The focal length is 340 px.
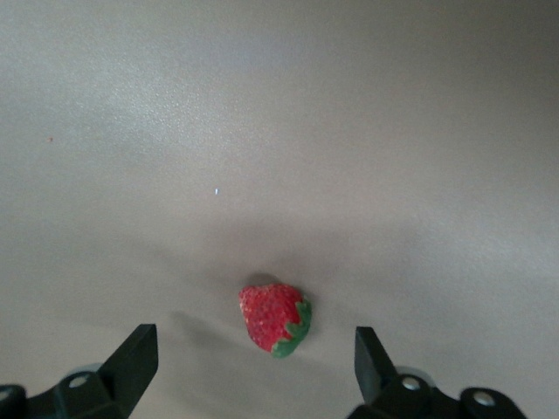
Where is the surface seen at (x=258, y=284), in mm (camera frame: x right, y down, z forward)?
(-12, 38, 173)

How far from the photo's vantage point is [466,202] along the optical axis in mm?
173

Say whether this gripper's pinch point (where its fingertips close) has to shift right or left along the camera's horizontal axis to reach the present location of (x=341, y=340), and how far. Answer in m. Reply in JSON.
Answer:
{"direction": "right", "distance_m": 0.042}

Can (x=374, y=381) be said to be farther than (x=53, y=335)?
No

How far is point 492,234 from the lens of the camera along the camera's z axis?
175 mm

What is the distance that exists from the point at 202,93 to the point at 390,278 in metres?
0.134

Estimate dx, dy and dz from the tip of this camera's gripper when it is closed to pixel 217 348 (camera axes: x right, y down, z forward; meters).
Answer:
(-0.022, 0.012, 0.012)

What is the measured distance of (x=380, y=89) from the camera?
168mm

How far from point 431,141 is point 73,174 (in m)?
0.180

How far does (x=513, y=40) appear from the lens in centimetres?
16.8

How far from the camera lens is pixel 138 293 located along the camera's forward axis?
0.565 feet

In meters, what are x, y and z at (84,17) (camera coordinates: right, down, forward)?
(-0.095, -0.093, 0.161)

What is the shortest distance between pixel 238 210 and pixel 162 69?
79 millimetres

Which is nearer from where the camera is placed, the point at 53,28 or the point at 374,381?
the point at 374,381

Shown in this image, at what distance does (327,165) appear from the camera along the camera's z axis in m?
0.170

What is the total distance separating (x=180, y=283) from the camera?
0.565ft

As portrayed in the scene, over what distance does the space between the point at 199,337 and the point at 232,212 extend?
68mm

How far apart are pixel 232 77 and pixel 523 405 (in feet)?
0.762

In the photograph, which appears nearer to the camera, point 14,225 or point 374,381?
point 374,381

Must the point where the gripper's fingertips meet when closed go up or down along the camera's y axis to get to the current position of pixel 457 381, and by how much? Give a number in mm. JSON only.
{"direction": "down", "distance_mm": 33}

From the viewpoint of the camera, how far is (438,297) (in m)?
0.177

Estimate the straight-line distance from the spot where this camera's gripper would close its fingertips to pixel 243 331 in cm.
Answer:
1.5

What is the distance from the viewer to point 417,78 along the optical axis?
16.8 centimetres

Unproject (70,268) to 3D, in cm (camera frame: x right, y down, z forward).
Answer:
(-10.7, 2.9, 17.0)

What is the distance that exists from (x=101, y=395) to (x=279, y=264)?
94 millimetres
